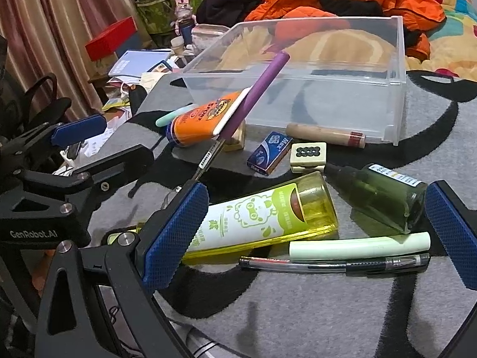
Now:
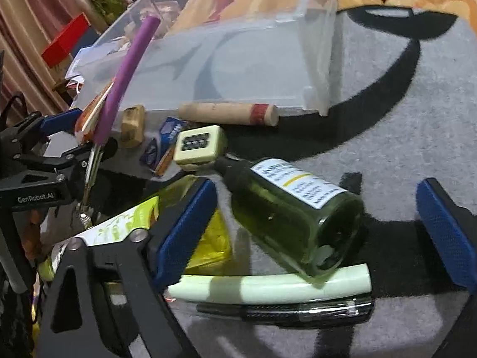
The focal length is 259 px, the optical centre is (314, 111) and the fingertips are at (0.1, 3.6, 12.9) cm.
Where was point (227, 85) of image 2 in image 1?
[319, 115]
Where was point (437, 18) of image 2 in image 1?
[470, 85]
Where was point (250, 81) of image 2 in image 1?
[340, 116]
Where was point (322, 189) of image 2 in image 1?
[412, 179]
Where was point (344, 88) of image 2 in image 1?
[408, 129]
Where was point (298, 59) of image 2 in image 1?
[382, 107]
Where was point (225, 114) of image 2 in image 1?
[329, 136]
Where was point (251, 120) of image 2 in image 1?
[349, 142]
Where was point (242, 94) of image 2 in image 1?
[334, 124]
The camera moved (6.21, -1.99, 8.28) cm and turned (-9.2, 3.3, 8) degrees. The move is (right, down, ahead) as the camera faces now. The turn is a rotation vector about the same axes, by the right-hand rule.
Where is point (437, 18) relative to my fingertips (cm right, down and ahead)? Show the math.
Same point in image 1: (470, 85)
Lens distortion: too large to triangulate
Estimated depth ≈ 22.0 cm
Right of the camera ≈ 12.0 cm
Down from the camera ≈ -9.0 cm
From the fingertips = (right, down, depth) - fingertips = (12.0, -9.0, 22.0) - (0.1, 3.6, 12.9) = (11.9, -12.6, 9.1) cm
Would the fingertips close on that exact spot? no
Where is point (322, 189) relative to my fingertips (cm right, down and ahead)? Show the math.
Same point in image 1: (412, 179)
Lens distortion: too large to triangulate
Estimated depth ≈ 10.0 cm
Right of the camera = (x - centre x) * depth / focal length = (322 - 314) * 10.0 / 259 = 0.3 cm
Down from the camera = (y - centre y) * depth / focal length = (189 - 111) * 10.0 / 259 = 3.0 cm
From the fingertips = (right, down, depth) - fingertips = (0.3, 3.0, 10.0) - (0.1, 3.6, 12.9) = (0.2, -0.6, -2.9) cm
Would the fingertips close on that exact spot? maybe
